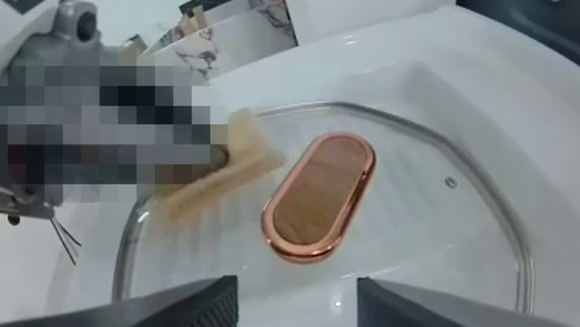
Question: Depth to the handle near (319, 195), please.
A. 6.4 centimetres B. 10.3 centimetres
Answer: B

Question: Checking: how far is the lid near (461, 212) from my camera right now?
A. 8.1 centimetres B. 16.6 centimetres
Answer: B

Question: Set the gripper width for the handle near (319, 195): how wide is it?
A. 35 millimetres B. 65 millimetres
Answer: A

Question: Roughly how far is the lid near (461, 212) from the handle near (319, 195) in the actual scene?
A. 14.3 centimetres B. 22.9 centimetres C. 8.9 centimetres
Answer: A

